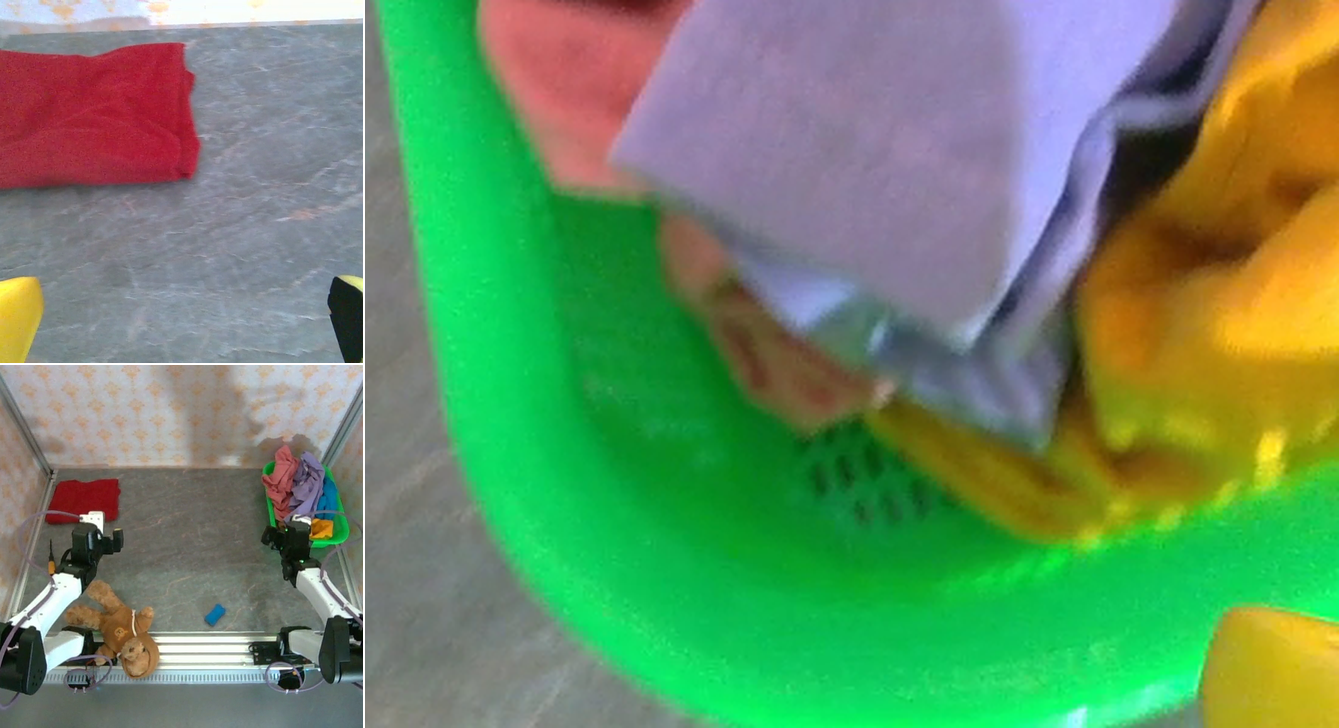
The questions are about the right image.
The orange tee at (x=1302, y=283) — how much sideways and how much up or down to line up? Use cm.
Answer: 7.4 centimetres to the right and 2.1 centimetres up in the end effector's frame.
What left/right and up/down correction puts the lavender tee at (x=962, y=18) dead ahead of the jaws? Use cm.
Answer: Slide 2.8 centimetres to the right and 5.3 centimetres up.
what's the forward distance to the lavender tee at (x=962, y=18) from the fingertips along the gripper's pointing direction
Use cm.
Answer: Approximately 5.0 centimetres.
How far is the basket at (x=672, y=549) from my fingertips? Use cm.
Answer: roughly 3.4 centimetres
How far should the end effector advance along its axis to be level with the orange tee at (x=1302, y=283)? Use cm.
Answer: About 4.2 centimetres.
